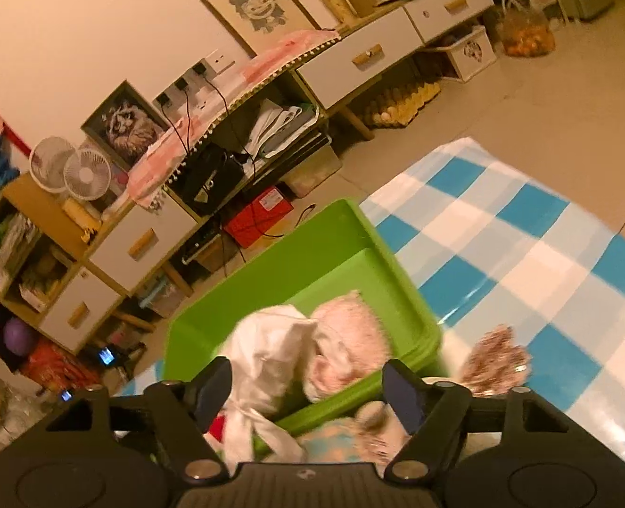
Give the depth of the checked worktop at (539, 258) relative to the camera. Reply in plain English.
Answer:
242 millimeters from the camera.
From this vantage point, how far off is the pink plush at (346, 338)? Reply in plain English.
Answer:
Roughly 222 millimeters from the viewpoint.
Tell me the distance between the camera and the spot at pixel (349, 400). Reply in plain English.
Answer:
About 186 millimeters from the camera.
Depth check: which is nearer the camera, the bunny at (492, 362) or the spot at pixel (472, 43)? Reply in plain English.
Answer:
The bunny at (492, 362) is nearer.
